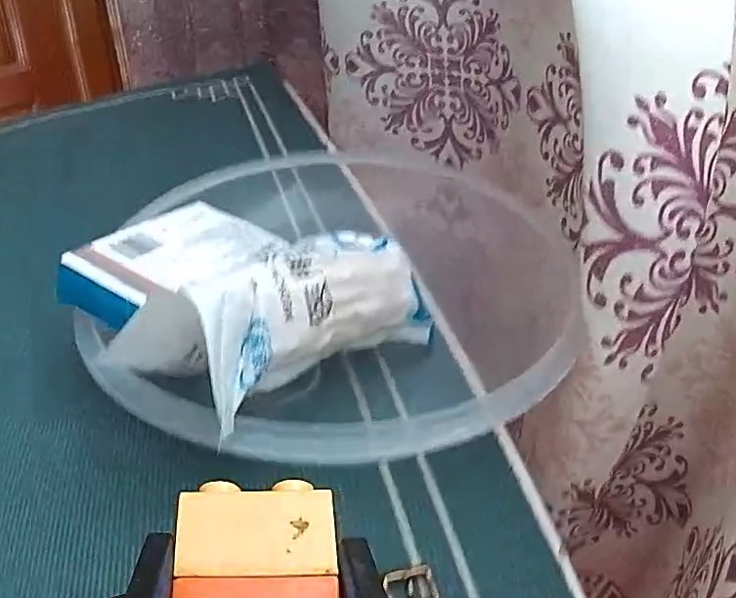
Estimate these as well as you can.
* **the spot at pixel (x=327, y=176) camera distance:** 35.9 centimeters.
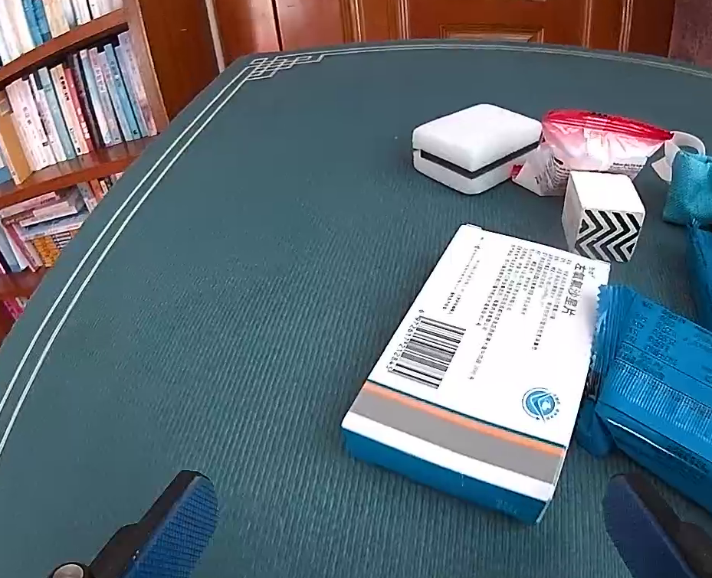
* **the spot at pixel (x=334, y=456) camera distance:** 14.7 centimeters.
